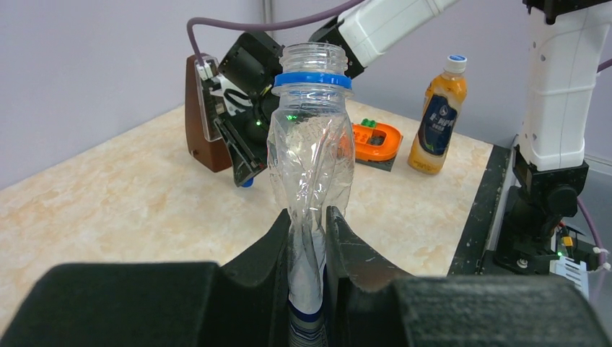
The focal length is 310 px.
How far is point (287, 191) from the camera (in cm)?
11.4
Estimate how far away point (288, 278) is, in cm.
10.2
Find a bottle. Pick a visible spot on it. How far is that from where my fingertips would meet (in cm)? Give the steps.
Where the fingertips would meet: pixel (311, 214), depth ~ 14.9 cm
Bottle: pixel (447, 90), depth ~ 50.9 cm
Forward = object depth - fingertip depth = 50.9 - 14.9 = 36.0 cm
Right of the fingertips ~ 22.3 cm
Down from the fingertips ~ -15.5 cm
Total distance = sqrt(forward**2 + right**2 + down**2) = sqrt(36.0**2 + 22.3**2 + (-15.5)**2) = 45.1 cm
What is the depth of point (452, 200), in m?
0.556
